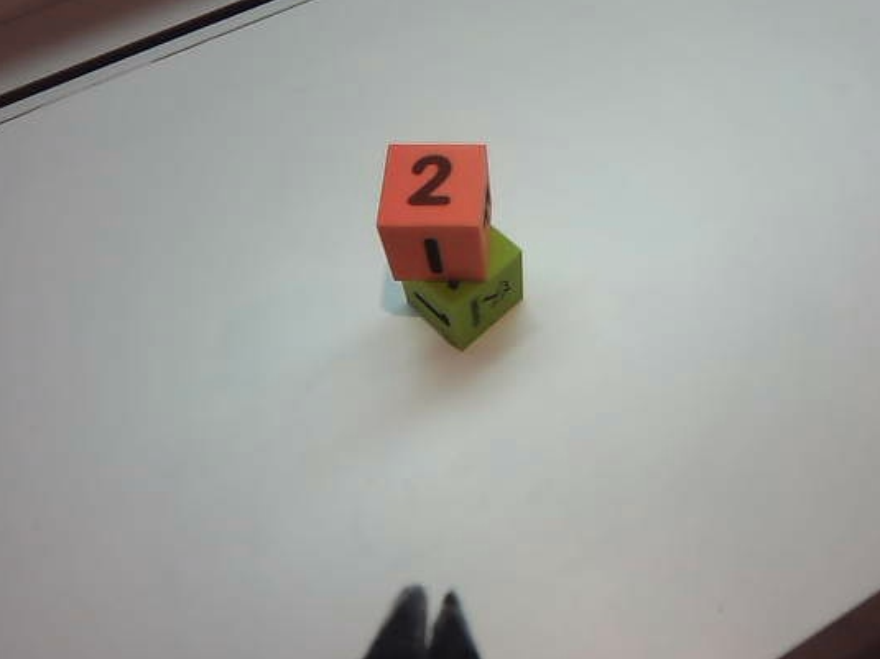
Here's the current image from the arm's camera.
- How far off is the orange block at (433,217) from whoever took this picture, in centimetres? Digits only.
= 36
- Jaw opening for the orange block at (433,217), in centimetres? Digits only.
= 5
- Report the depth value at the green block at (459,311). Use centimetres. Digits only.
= 40
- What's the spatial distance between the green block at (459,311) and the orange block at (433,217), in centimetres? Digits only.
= 6
